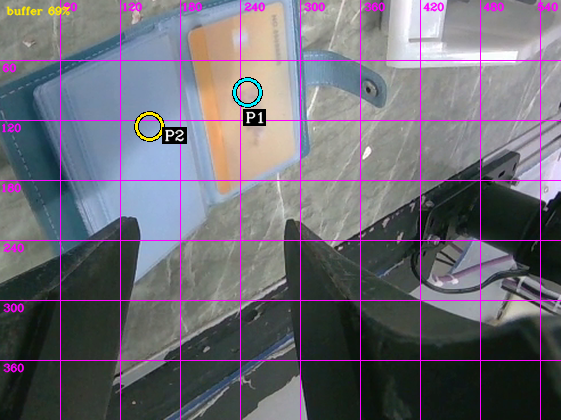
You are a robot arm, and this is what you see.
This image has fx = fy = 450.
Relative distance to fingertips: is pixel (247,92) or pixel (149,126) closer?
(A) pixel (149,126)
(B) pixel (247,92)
A
